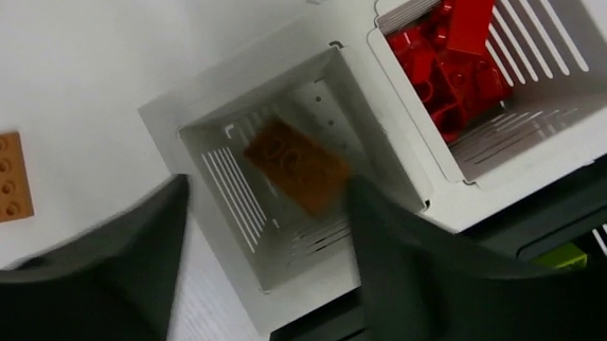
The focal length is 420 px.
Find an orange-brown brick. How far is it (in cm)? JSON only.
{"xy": [297, 166], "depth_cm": 26.8}
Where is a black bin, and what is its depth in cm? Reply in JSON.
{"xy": [523, 234], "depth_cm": 16.3}
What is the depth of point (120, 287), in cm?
7.6
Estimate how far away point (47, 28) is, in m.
0.305
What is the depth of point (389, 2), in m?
0.165
